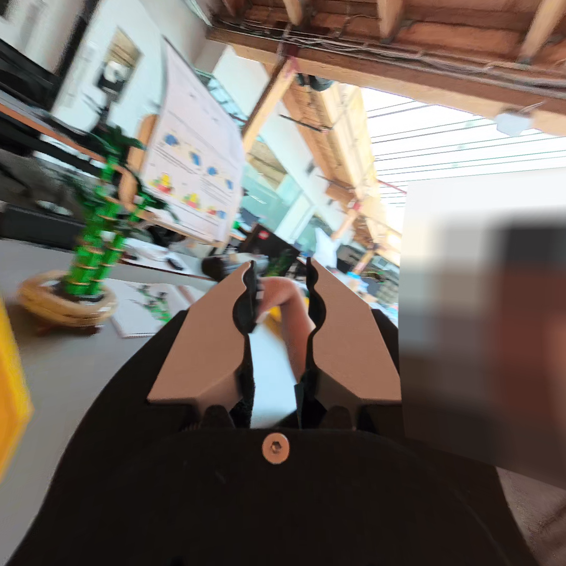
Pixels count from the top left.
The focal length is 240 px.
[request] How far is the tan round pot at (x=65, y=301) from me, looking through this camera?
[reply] Close to 1.0ft.
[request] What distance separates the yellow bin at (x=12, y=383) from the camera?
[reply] 0.5ft.
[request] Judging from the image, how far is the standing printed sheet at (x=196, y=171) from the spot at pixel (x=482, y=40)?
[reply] Looks like 10.1ft.
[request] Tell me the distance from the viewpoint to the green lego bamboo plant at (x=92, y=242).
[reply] The green lego bamboo plant at (x=92, y=242) sits about 1.0ft away.
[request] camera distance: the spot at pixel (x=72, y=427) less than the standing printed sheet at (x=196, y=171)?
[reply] Yes.
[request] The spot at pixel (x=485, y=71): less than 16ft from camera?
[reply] Yes.
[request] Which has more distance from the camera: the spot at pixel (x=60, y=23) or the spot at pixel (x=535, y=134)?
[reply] The spot at pixel (x=535, y=134) sits farther back.
